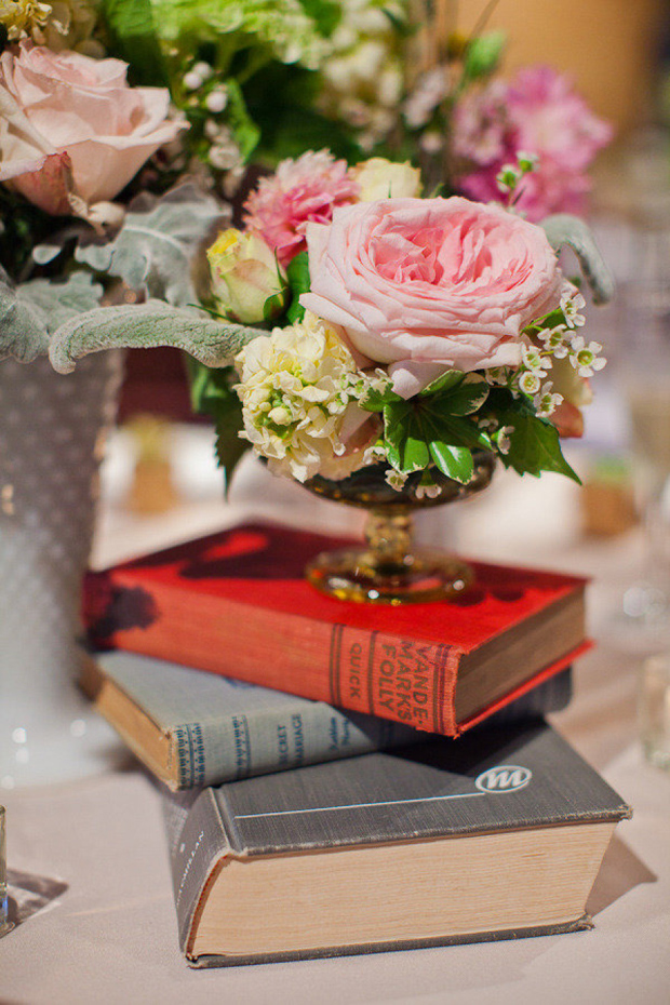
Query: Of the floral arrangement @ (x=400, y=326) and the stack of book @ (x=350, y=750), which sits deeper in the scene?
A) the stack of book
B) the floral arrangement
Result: A) the stack of book
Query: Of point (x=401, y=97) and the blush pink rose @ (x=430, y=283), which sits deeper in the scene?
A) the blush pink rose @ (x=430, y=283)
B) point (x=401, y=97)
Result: B) point (x=401, y=97)
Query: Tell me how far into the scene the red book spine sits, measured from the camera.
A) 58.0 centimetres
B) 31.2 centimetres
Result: A) 58.0 centimetres
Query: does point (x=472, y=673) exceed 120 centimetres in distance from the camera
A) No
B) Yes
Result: A) No
